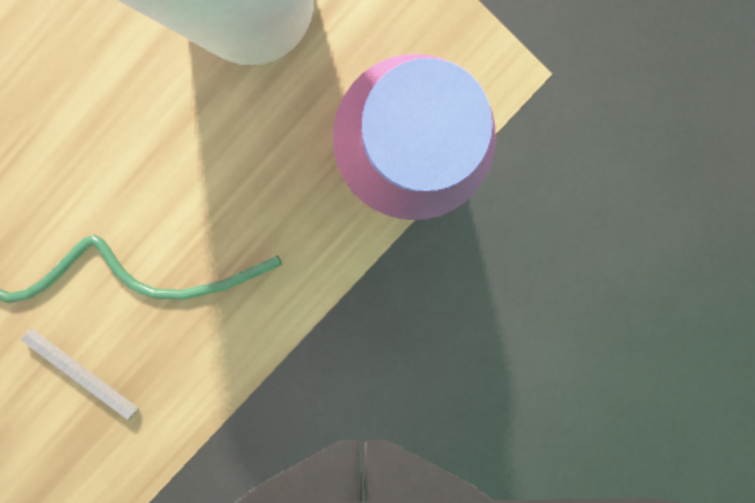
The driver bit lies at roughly 22.7 centimetres from the camera.
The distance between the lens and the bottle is 13.0 centimetres.
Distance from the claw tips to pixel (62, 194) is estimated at 16.9 centimetres.
